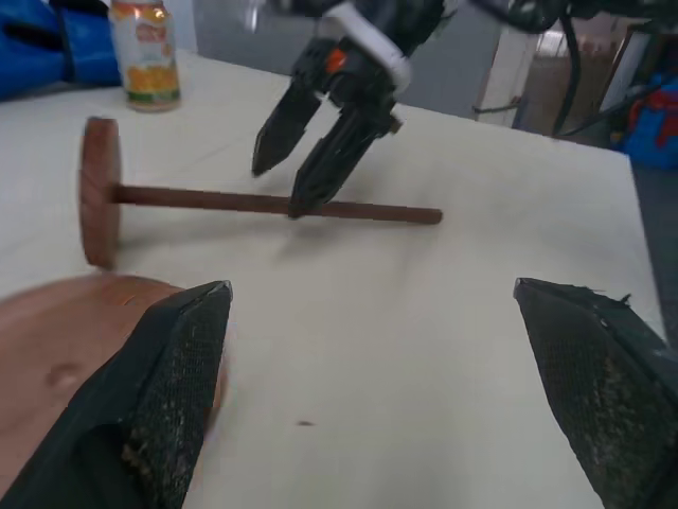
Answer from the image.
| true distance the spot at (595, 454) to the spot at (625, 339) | 2 cm |
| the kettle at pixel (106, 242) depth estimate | not in the image |
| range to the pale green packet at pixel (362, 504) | not in this picture |
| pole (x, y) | (265, 202) |
